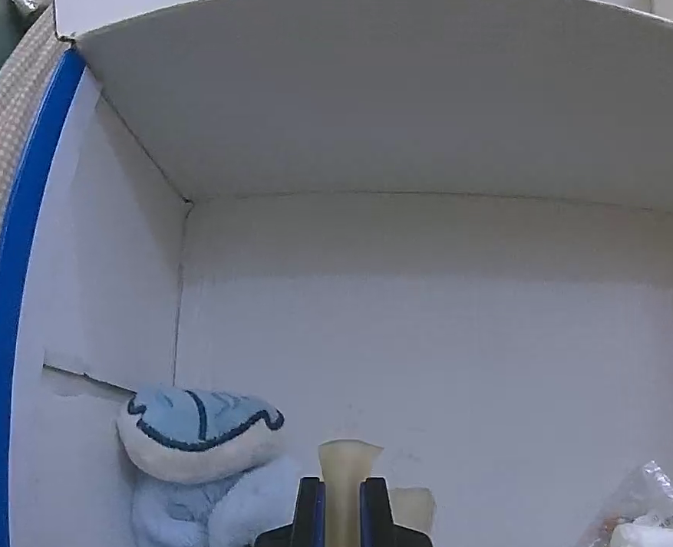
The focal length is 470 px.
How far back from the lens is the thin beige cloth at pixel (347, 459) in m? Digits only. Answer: 0.129
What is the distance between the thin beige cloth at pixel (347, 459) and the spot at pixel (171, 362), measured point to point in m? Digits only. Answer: 0.116
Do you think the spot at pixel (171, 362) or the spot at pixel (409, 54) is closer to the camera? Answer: spot at pixel (409, 54)
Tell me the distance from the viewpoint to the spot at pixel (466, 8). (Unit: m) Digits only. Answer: 0.132
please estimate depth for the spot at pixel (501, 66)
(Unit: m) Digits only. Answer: 0.153
